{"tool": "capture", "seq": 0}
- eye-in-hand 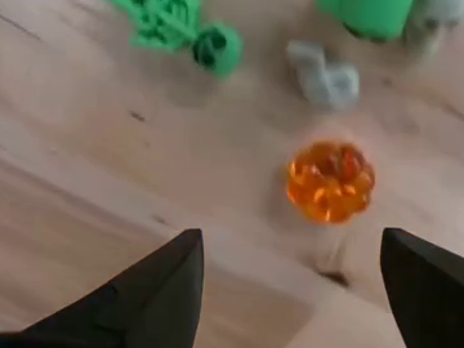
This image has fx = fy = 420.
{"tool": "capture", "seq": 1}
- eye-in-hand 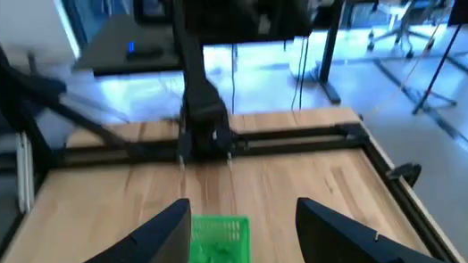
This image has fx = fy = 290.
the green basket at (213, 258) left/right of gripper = left
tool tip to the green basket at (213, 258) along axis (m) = 0.290
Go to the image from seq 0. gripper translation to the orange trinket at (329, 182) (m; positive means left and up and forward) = [-0.008, +0.015, +0.007]
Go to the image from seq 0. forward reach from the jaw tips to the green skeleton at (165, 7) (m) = 0.007
